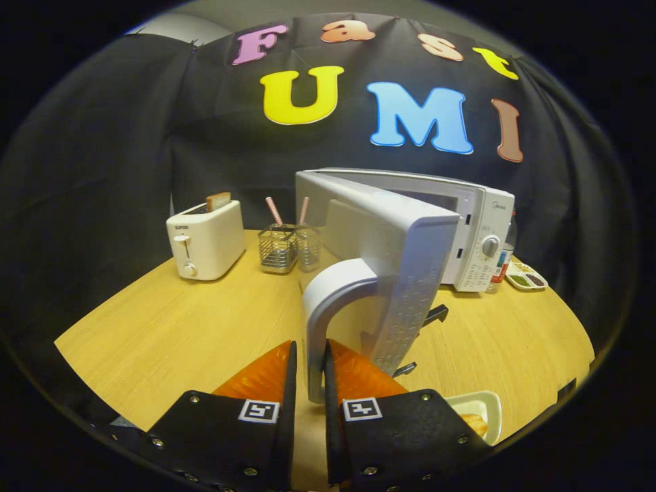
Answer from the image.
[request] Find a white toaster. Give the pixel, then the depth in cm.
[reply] (206, 239), 42.1cm
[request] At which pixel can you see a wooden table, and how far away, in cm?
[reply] (180, 328), 30.5cm
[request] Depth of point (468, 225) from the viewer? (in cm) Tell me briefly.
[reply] Estimated at 35.6cm.
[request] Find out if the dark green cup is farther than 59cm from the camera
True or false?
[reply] I can't spot any dark green cup.
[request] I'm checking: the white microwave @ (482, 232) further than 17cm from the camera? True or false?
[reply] true
